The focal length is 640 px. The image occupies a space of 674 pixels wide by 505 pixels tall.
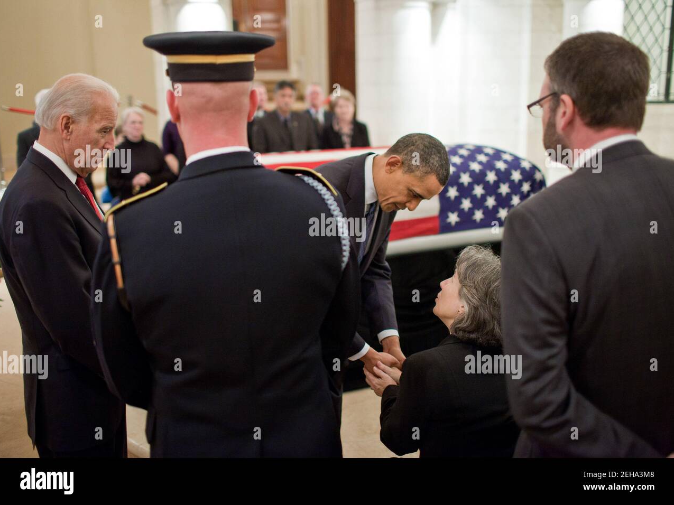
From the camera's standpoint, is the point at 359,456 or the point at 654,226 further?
the point at 359,456

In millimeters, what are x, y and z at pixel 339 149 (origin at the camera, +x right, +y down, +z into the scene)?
(28, -1083, 6691)

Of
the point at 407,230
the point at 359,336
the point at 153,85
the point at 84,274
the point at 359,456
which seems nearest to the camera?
the point at 84,274

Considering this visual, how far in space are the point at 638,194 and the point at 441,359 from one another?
706mm

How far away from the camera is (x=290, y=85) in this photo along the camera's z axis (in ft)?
23.8

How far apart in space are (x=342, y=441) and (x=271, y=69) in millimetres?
11442

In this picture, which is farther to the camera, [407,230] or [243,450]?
[407,230]

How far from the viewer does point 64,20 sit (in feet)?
34.6

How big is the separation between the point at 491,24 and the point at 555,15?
1.06 metres

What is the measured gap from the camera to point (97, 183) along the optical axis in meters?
10.3

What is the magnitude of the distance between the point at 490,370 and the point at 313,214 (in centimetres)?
73

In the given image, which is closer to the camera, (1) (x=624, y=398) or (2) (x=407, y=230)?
(1) (x=624, y=398)

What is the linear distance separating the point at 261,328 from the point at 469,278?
80 cm

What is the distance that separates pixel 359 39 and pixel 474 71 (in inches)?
62.7

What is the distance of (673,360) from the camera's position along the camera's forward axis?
4.14 feet

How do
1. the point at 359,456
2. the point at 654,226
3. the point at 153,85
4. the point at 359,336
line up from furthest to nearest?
the point at 153,85 → the point at 359,456 → the point at 359,336 → the point at 654,226

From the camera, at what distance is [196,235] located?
122 cm

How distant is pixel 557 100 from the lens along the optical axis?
126 cm

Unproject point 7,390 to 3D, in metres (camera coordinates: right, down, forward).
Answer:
(-1.92, 0.80, 3.72)

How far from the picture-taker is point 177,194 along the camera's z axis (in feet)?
4.09

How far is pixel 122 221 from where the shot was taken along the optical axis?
1.24 meters

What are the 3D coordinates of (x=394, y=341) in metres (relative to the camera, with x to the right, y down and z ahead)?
(0.22, 0.34, 2.45)

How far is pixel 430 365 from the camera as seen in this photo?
1697mm
